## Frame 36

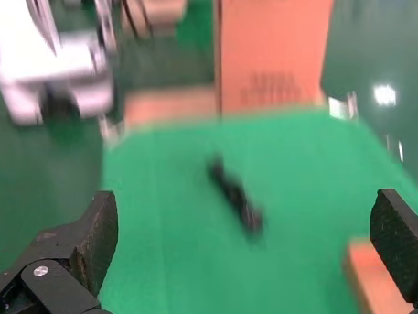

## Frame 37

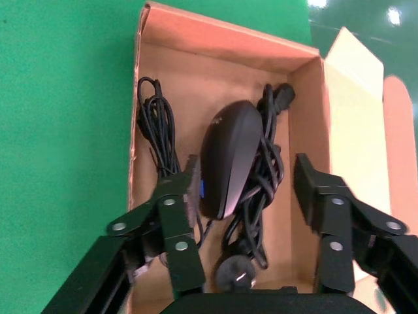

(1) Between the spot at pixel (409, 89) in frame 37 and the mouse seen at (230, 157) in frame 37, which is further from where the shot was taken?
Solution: spot at pixel (409, 89) in frame 37
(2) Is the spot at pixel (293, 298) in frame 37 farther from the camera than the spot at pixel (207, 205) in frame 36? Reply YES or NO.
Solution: NO
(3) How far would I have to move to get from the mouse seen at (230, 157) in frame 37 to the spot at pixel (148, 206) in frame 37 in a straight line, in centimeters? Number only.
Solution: 11.4
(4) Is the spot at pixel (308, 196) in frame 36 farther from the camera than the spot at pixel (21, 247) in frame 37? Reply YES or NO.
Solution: YES
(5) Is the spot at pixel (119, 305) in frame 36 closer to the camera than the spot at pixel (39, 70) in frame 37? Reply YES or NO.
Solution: NO
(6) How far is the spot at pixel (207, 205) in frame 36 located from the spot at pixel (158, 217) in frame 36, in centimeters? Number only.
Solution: 8.9
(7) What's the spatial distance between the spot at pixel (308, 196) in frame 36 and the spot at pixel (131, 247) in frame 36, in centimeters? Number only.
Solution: 32.7
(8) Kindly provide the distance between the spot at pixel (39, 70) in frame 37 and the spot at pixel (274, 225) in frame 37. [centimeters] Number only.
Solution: 24.2
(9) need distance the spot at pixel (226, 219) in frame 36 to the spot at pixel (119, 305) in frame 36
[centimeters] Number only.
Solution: 22.6
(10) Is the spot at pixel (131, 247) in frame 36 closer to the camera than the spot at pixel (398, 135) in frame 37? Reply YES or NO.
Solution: NO
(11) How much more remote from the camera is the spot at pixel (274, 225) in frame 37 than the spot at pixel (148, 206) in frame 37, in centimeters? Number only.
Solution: 16.4
